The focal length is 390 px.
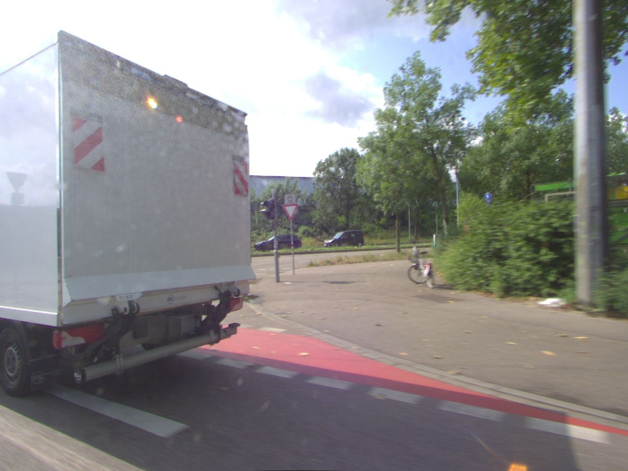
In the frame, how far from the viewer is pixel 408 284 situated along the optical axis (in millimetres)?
11677

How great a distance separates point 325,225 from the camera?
58.8 metres

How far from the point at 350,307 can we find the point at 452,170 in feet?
68.7

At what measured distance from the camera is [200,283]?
464 centimetres

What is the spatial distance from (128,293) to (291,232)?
50.6 metres

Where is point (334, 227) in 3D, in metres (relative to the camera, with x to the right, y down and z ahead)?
(3.11, -1.11, 58.54)

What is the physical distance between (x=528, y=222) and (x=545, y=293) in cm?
173

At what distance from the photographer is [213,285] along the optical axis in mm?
4737

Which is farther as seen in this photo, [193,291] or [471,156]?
[471,156]

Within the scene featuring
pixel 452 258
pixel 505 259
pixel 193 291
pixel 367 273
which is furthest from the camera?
pixel 367 273

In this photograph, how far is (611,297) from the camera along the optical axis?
6344 mm

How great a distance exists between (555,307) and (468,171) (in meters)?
17.8

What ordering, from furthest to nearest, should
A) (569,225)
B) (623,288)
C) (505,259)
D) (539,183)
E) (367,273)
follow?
(539,183) → (367,273) → (505,259) → (569,225) → (623,288)

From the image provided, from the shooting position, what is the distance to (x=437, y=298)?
892 cm

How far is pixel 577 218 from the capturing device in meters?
6.92

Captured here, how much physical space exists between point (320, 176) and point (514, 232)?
136ft

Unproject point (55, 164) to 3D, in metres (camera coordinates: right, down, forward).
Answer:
(-2.27, -0.60, 3.30)

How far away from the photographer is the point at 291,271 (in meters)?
18.8

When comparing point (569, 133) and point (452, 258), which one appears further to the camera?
point (452, 258)

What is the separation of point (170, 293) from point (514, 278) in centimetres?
700

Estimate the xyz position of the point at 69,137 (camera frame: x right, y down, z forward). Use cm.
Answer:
(-223, -86, 343)

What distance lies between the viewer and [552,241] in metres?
8.18

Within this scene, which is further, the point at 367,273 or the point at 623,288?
the point at 367,273
